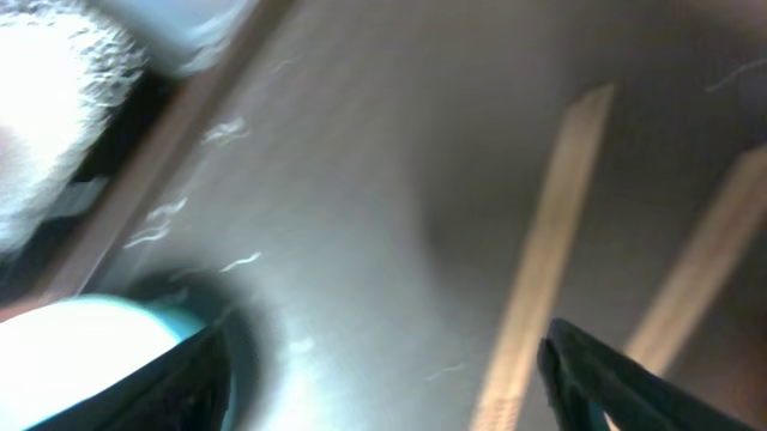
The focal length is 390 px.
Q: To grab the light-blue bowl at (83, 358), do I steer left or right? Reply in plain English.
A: For the light-blue bowl at (83, 358), it's left.
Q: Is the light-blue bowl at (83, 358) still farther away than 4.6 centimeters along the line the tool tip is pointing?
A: yes
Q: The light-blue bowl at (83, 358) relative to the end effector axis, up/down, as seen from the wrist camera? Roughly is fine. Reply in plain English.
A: Offset is 8 centimeters down.
